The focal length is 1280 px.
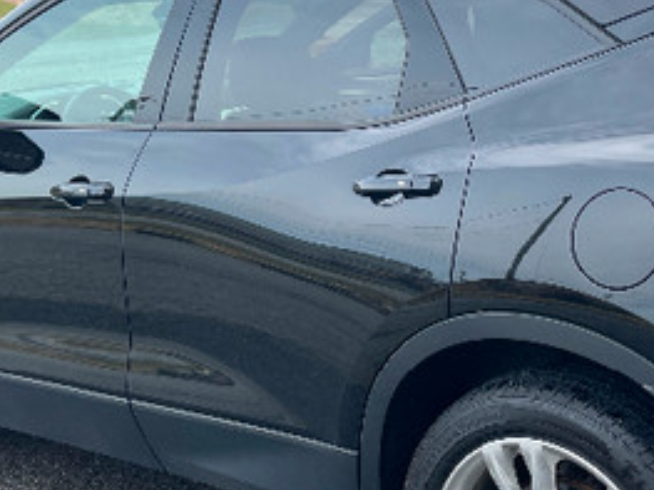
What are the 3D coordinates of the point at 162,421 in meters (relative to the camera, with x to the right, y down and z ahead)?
(-0.42, 0.45, 3.42)

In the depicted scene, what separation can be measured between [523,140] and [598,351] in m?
0.47

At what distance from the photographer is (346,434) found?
297 centimetres

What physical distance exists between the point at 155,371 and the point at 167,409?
10 centimetres

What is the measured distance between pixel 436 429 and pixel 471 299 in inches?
13.1

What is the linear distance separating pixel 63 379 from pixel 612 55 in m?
1.85

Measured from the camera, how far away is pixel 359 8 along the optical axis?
3131 millimetres

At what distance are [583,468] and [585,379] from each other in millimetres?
194

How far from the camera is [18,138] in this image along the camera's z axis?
376 centimetres

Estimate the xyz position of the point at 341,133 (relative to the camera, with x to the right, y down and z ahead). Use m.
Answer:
(0.04, -0.26, 3.00)

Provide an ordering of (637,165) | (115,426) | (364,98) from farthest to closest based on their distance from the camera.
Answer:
(115,426)
(364,98)
(637,165)

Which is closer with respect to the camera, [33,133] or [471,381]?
[471,381]

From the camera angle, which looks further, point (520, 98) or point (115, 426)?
point (115, 426)

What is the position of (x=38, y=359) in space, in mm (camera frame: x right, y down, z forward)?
(-802, 316, 3736)

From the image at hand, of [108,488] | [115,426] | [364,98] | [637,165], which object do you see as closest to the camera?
[637,165]

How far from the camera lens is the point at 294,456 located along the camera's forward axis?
312 cm

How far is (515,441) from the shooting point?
2652mm

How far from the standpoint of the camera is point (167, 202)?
3.27 m

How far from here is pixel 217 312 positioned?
3.18 meters

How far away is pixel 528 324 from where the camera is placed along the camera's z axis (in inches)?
100

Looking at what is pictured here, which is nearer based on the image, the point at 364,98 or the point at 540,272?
the point at 540,272

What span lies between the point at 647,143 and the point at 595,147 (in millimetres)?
112

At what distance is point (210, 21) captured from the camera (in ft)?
11.3
